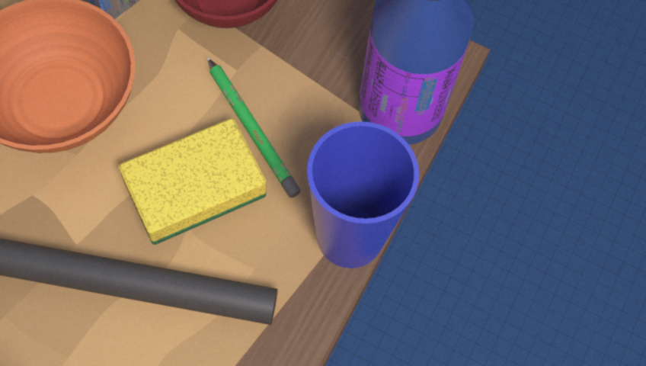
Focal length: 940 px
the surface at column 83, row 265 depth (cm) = 62.8
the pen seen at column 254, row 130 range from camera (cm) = 69.3
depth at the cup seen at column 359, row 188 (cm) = 65.3
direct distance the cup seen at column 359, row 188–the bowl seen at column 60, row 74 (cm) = 24.6
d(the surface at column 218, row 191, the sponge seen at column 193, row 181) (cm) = 1.9
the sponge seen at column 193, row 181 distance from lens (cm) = 65.7
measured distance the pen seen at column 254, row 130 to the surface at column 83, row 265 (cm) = 15.8
